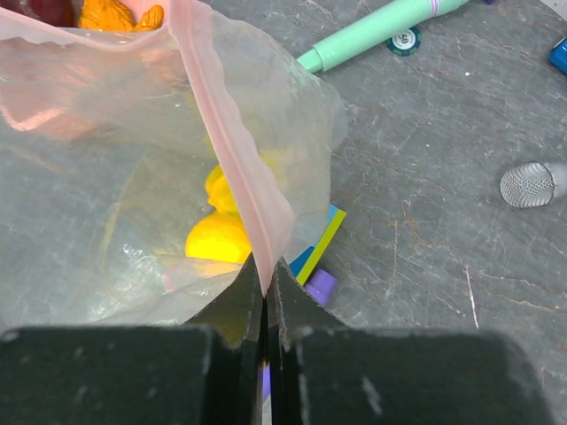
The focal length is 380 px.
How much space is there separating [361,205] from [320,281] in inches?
3.87

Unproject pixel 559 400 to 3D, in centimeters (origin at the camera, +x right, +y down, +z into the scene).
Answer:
(28.5, 19.5, 40.3)

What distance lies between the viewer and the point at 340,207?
1.408ft

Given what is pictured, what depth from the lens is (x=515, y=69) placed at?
44.2 centimetres

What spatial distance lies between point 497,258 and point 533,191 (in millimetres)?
80

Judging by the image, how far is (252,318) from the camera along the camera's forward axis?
0.084 m

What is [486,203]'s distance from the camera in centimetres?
42.6

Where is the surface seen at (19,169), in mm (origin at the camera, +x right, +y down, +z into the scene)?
(-313, -51, 441)

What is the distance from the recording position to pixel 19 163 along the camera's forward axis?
0.442 m

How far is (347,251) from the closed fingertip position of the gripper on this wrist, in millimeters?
286

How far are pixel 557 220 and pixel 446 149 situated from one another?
14.1cm

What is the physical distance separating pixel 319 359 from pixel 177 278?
40.5 centimetres

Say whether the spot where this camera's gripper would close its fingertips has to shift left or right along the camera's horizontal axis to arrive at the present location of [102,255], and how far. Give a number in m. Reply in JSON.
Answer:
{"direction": "left", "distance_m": 0.200}

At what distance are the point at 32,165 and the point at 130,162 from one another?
0.394 ft

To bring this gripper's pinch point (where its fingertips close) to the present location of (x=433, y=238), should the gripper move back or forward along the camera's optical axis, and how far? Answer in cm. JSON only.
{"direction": "forward", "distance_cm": 27.4}

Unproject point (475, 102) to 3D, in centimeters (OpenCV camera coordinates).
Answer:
(21.6, -12.5, 43.9)

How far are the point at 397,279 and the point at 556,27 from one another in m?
0.342

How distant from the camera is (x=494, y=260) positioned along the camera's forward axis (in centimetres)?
42.0

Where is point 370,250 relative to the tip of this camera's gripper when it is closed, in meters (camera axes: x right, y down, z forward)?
(0.102, 0.024, 0.274)

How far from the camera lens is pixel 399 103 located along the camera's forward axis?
0.440 meters

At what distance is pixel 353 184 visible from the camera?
0.431 metres

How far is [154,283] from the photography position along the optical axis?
0.421 m
